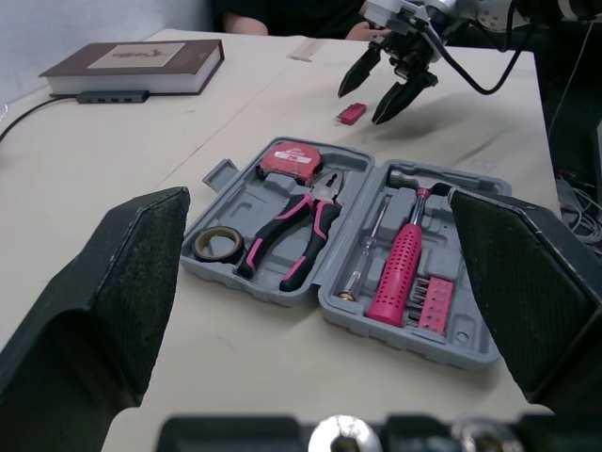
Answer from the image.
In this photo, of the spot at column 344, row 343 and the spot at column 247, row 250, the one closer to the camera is the spot at column 344, row 343.
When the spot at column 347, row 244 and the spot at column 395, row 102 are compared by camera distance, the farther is the spot at column 395, row 102.
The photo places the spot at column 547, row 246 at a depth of 6.4 centimetres.
